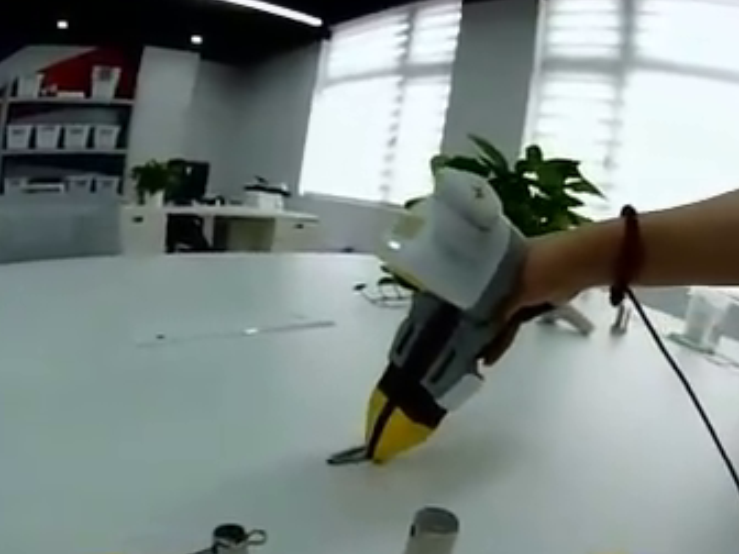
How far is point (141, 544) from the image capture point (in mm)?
193

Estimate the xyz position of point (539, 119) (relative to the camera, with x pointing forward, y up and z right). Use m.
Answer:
(2.706, 1.029, 1.064)

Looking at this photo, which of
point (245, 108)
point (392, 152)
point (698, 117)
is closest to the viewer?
point (698, 117)

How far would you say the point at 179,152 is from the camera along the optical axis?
5.18 m

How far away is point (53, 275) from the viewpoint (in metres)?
0.73

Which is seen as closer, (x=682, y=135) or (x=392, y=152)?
(x=682, y=135)

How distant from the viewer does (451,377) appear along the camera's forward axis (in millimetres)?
288

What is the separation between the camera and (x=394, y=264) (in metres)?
0.27

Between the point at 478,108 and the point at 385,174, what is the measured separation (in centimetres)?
101.5

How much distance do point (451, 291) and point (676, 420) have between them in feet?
1.52

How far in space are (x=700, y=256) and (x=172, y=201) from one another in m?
3.70

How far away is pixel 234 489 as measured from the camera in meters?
0.26

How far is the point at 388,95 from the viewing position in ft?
12.23

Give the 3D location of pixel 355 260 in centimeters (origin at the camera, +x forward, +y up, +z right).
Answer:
(136.3, 4.9, -4.1)

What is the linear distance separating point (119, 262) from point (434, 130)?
2.86m

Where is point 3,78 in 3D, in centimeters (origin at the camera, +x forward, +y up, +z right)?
(366.5, 249.0, -396.3)

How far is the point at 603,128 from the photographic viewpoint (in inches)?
94.18

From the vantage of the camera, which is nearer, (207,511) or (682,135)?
(207,511)

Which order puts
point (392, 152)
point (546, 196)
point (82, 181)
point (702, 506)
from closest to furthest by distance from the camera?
1. point (702, 506)
2. point (546, 196)
3. point (392, 152)
4. point (82, 181)

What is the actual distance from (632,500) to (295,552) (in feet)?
0.90

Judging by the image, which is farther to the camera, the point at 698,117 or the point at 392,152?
the point at 392,152

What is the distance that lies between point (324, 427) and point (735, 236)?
0.34 metres

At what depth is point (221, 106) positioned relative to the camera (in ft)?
17.90
